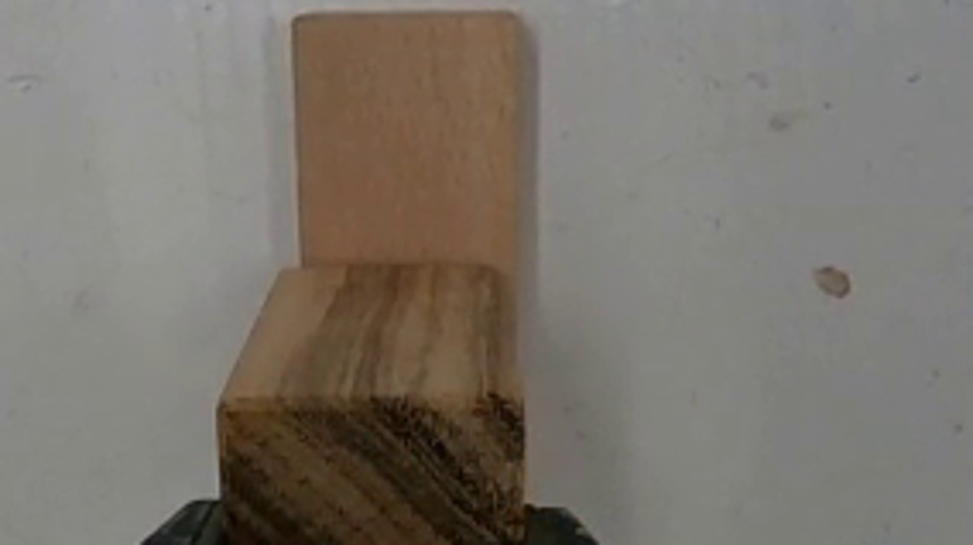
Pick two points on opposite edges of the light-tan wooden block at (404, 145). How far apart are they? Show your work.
Real size: about 3.1 cm
Edges: (296, 145), (522, 145)
Size in the image = 522 - 296 = 226 px
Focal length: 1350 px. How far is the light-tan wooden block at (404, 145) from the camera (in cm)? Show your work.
Distance = focal length * real size / size in the image = 1350 * 3.1 / 226 = 18.5 cm
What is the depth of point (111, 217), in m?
0.200
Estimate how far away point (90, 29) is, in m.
0.192
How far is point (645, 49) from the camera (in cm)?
18.6
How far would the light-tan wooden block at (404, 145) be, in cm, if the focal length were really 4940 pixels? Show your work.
Distance = focal length * real size / size in the image = 4940 * 3.1 / 226 = 67.8 cm
